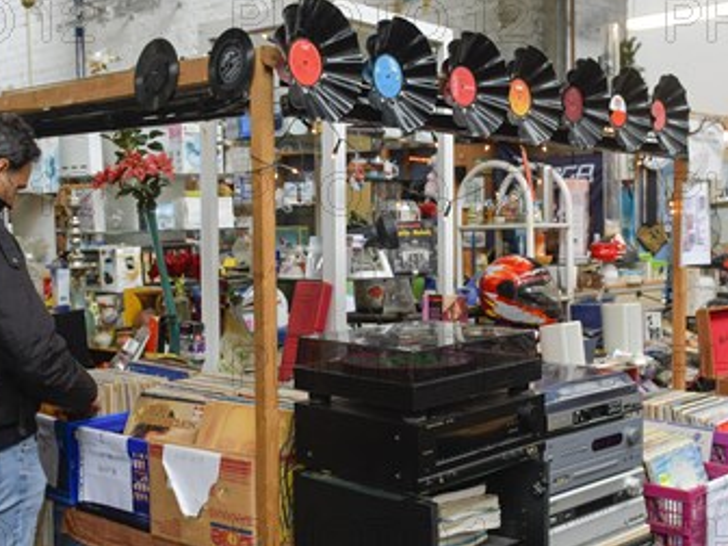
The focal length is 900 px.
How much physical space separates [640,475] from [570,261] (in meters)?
1.37

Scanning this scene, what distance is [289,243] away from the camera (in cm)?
401

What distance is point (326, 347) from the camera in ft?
6.95

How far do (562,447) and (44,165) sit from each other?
13.4 feet

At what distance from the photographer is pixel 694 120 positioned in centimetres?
346

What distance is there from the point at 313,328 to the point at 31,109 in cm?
102

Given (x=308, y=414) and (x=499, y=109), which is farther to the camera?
(x=499, y=109)

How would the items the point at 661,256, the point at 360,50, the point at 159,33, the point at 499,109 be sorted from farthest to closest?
the point at 159,33
the point at 661,256
the point at 499,109
the point at 360,50

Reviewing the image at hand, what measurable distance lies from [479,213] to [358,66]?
2433 millimetres

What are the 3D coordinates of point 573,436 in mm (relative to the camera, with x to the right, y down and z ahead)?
(503, 393, 2117)

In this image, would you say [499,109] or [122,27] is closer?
[499,109]

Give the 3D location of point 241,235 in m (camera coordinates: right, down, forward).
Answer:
(-0.53, -0.17, 3.96)

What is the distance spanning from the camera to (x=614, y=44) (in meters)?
6.04

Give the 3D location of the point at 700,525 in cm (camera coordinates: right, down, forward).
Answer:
(95, 71, 245)

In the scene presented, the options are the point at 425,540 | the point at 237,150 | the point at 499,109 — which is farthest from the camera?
the point at 237,150

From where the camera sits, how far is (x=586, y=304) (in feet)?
14.3

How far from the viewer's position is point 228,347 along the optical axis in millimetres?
2778

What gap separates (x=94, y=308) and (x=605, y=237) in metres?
3.26

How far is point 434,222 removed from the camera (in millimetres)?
4689

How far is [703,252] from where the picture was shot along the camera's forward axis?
3.55 meters

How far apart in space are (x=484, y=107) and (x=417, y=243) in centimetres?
199

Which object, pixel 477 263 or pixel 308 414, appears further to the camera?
pixel 477 263

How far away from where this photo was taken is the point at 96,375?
2722 millimetres
